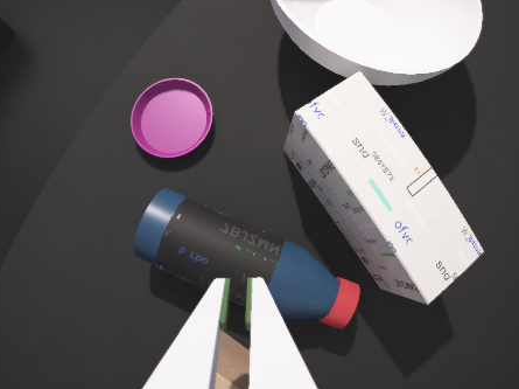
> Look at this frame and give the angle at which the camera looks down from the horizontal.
82 degrees.
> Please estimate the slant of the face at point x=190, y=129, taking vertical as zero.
90 degrees.
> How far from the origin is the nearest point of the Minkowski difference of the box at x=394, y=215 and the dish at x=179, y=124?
5.1 centimeters.
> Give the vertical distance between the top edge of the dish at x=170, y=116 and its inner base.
0.8 centimeters.
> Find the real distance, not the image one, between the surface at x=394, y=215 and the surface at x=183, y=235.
11.1 centimeters.
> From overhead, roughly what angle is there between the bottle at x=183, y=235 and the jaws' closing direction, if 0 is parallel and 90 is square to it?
25 degrees.
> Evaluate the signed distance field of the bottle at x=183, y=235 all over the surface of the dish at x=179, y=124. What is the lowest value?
2.4 centimeters.
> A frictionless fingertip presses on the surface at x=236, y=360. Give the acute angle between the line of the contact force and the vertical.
90 degrees.
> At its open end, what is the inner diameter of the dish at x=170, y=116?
5.6 centimeters.
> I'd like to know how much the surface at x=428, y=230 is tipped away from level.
0 degrees.
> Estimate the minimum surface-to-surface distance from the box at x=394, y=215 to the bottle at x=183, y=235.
1.5 centimeters.
